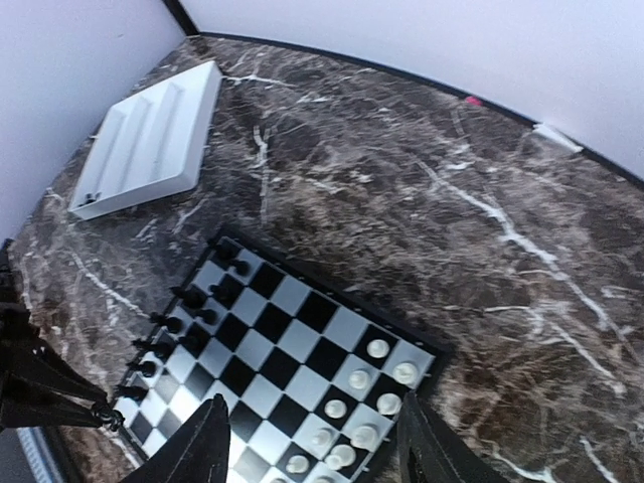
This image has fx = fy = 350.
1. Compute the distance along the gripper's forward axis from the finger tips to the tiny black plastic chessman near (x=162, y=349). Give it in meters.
0.194 m.
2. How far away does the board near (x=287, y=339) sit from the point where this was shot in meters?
0.311 m.
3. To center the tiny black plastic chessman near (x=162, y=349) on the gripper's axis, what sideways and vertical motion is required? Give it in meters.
Left 0.165 m, down 0.165 m.
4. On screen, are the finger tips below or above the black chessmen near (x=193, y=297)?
Below.
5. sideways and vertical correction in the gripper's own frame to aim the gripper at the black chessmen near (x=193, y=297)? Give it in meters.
Left 0.130 m, down 0.120 m.
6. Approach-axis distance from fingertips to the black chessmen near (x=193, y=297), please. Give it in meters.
0.233 m.
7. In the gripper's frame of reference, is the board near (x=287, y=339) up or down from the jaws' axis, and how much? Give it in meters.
Down 0.128 m.
